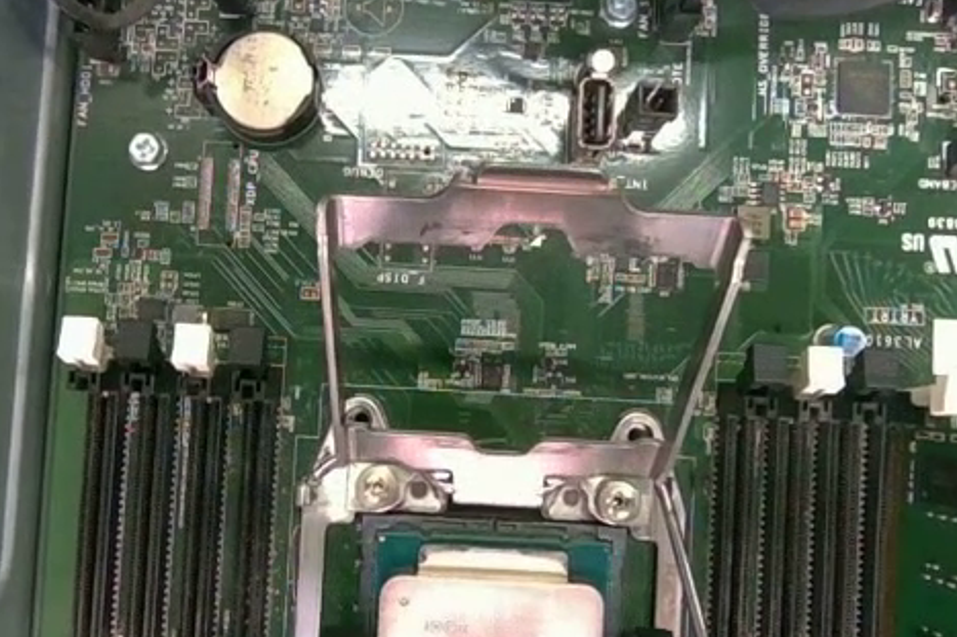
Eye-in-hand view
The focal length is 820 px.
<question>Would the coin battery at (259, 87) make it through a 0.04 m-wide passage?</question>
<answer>yes</answer>
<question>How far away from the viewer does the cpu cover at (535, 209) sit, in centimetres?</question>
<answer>16.4 cm</answer>
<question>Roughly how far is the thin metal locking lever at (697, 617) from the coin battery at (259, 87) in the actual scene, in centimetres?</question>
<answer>13.6 cm</answer>
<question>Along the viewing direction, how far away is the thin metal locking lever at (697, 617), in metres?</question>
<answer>0.159 m</answer>
